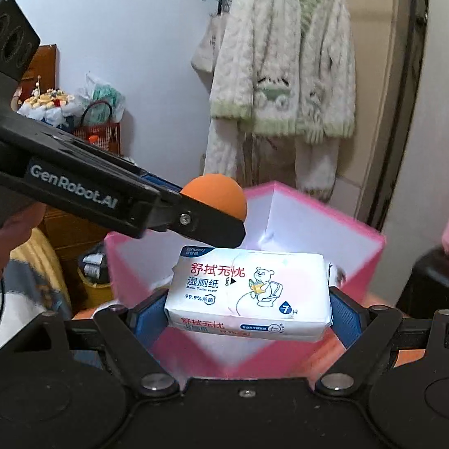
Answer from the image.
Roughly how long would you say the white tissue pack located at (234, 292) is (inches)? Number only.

2.7

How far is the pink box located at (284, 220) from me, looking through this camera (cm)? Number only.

48.3

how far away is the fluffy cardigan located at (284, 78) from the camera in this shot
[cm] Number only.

87.3

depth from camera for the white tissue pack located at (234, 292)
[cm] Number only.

12.6

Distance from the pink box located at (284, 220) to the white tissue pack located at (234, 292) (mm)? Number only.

365

